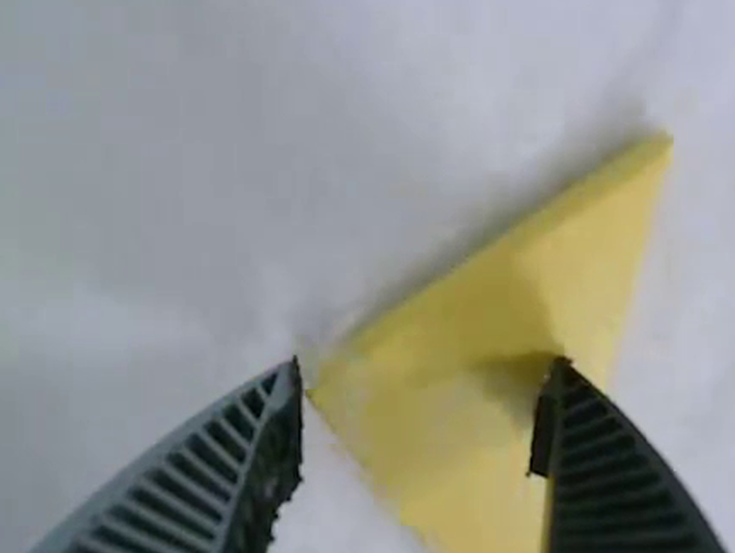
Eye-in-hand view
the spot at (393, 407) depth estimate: 12.9cm
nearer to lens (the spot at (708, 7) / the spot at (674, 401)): the spot at (708, 7)
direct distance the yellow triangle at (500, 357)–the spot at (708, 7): 6.1cm
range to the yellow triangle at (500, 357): 12.6cm
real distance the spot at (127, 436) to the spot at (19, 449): 2.0cm
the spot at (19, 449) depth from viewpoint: 13.8cm
